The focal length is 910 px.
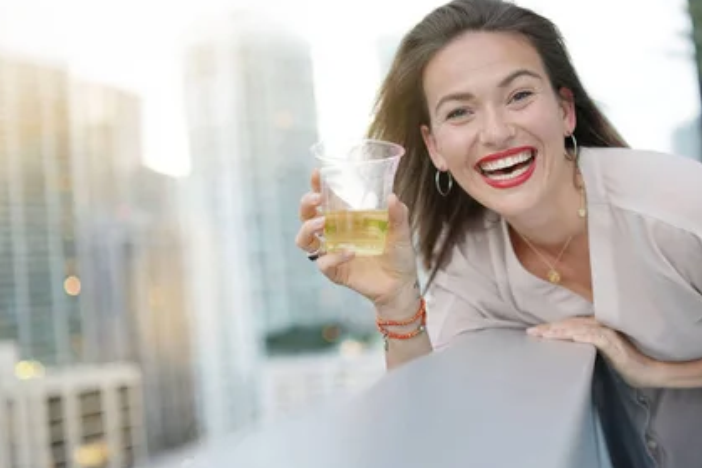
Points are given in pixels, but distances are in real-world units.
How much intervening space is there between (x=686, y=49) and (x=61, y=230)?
126ft

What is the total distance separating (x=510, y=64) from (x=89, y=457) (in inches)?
1985

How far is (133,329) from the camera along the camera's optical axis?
52.8 meters

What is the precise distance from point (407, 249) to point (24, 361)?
48.7 meters

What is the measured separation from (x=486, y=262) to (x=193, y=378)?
188 ft

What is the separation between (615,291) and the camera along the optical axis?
115cm

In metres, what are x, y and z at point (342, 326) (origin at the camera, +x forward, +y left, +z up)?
(47.25, 0.41, -4.77)

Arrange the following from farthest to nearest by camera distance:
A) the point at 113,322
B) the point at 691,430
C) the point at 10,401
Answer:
the point at 113,322 > the point at 10,401 > the point at 691,430

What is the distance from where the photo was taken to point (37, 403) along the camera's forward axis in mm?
44544

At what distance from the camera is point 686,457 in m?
1.19

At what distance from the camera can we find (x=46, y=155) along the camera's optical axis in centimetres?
4702

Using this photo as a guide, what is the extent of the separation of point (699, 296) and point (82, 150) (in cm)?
5057

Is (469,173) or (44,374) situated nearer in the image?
(469,173)

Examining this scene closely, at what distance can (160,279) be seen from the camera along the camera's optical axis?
53.9 m

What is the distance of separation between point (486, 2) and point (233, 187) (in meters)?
47.0

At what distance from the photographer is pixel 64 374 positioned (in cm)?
4811

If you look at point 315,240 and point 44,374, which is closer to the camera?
point 315,240

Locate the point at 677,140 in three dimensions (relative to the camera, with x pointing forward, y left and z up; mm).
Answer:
(35364, -13041, 3742)

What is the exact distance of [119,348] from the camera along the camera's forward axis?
173 ft

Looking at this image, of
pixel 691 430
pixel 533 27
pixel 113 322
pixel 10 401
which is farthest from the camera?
pixel 113 322

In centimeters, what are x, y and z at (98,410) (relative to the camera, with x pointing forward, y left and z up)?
(4780, 1296, -902)

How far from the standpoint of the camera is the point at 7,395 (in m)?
43.2

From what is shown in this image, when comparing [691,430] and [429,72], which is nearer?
[691,430]
